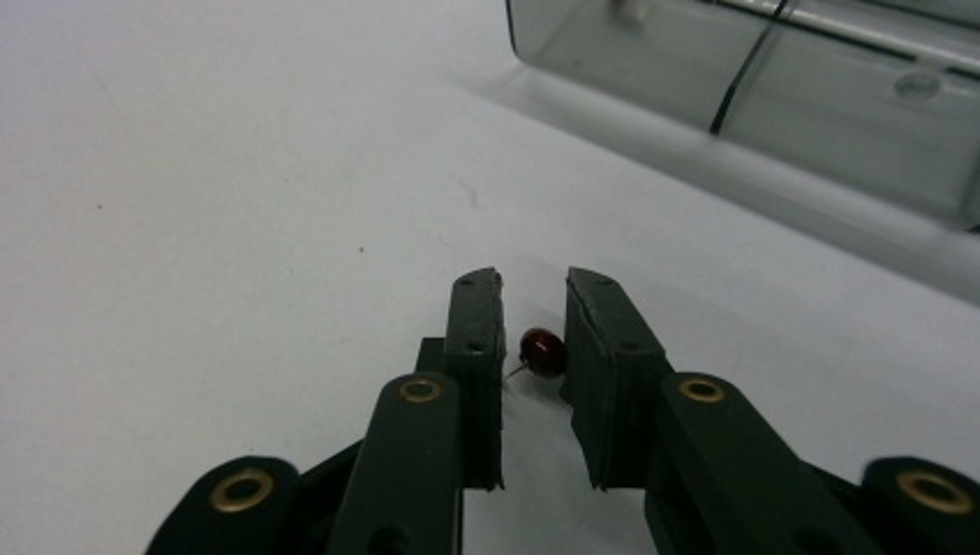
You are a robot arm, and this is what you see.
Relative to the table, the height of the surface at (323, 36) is 0 millimeters.
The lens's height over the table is 117 millimeters.
